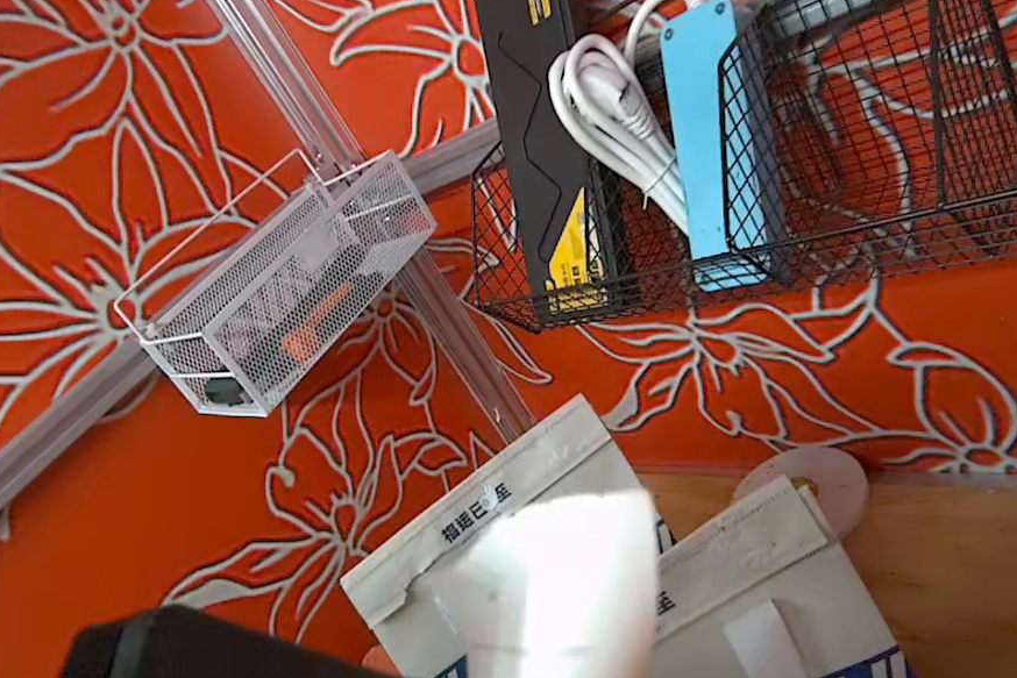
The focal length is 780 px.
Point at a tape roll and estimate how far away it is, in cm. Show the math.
Location: (851, 494)
Edge pixels: (758, 465), (866, 503)
Size in pixels = √((866 - 758)² + (503 - 465)²) = 114 px
Actual size ≈ 10.4 cm
Distance from the camera = focal length × actual size / size in pixels = 780 × 10.4 / 114 = 71.2 cm
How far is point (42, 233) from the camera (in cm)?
68.0
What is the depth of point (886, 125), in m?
0.515
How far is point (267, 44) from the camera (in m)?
0.801
